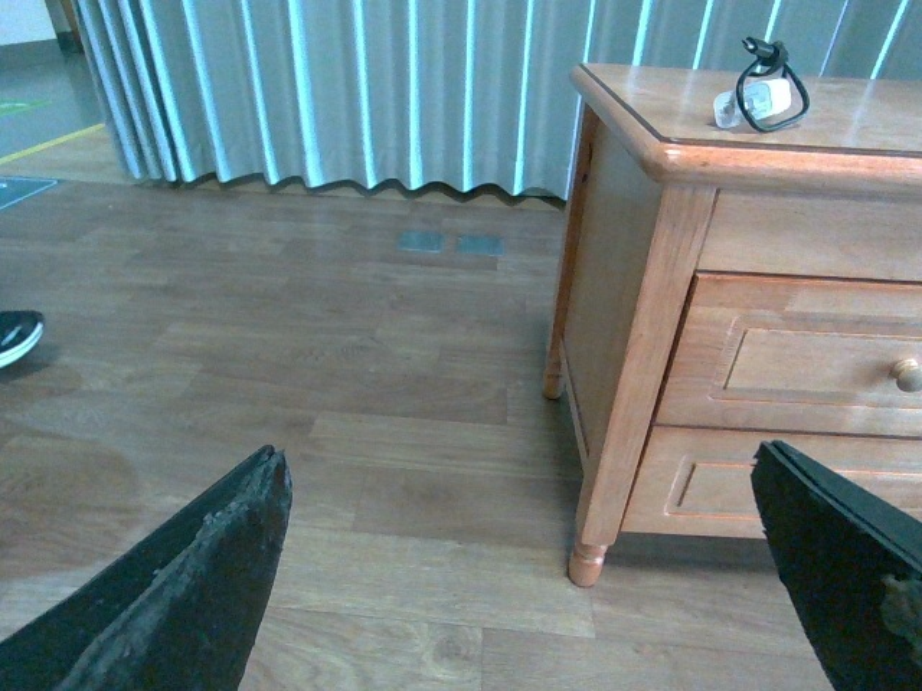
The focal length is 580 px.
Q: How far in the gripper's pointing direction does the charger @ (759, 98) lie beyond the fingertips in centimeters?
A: 34.4 cm.
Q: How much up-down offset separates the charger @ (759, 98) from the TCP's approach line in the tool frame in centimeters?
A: Up by 2.4 cm.
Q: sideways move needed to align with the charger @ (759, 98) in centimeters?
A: Right by 19.4 cm.
